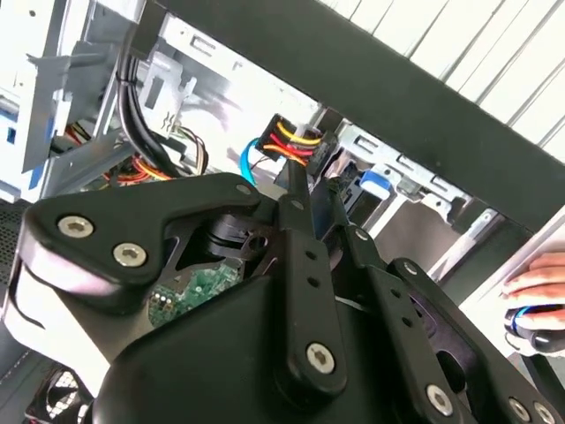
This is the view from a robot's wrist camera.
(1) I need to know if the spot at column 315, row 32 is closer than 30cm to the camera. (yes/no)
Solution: Yes
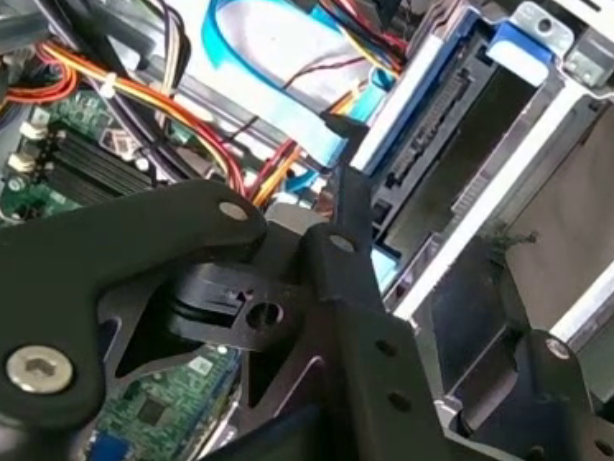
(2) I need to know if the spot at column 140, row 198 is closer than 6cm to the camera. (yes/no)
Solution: No
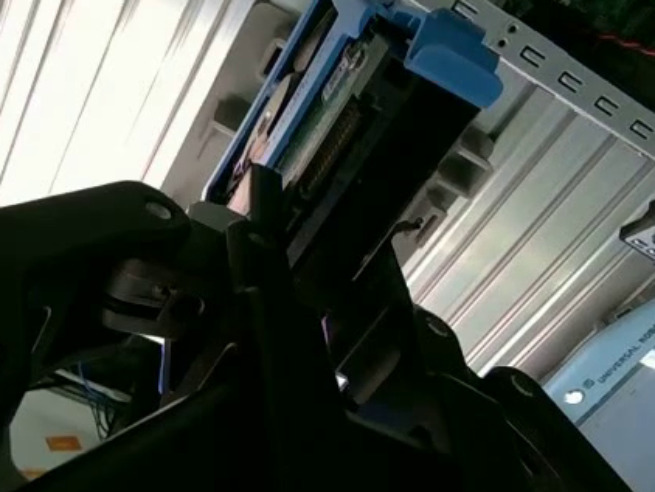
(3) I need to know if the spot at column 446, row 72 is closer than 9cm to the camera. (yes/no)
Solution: No
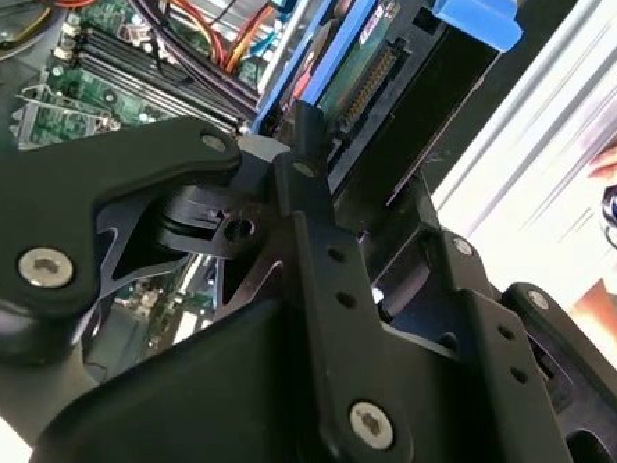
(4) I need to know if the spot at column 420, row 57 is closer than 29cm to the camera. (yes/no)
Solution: Yes
